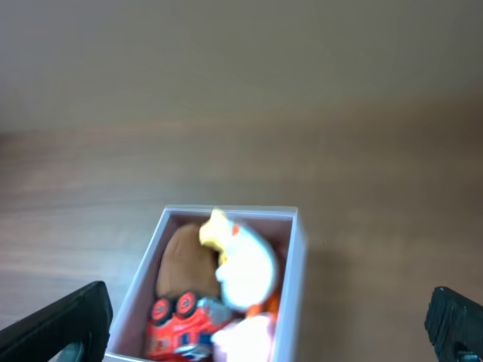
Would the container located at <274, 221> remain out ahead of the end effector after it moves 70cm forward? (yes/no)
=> No
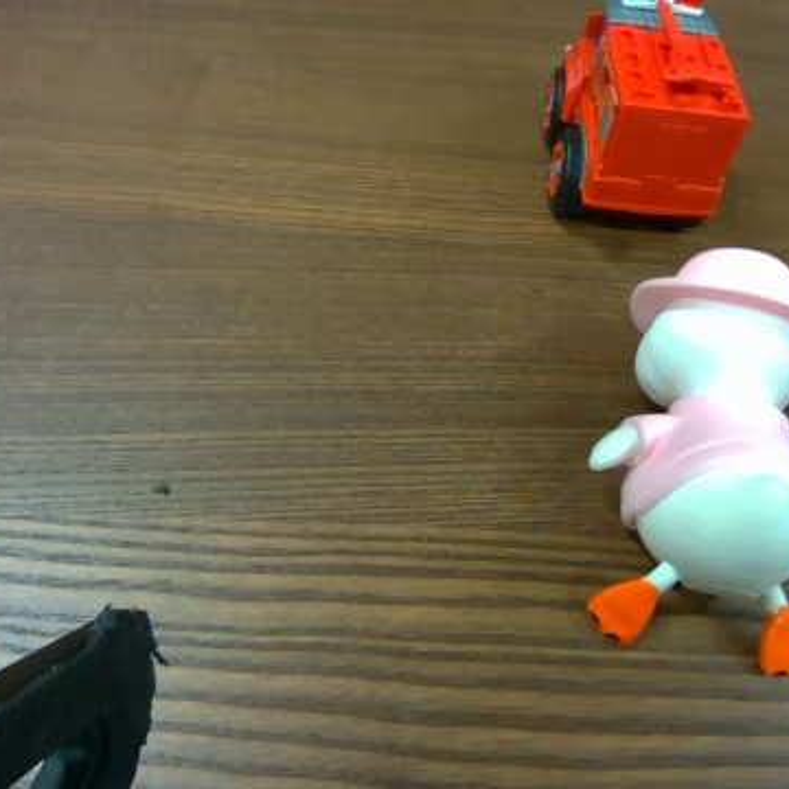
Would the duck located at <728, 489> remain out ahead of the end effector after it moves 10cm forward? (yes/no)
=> No
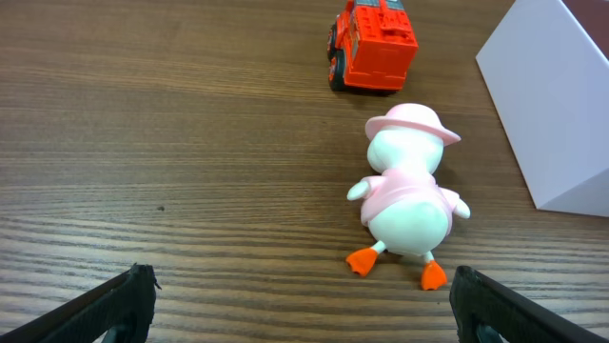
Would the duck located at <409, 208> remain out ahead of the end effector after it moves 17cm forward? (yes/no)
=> No
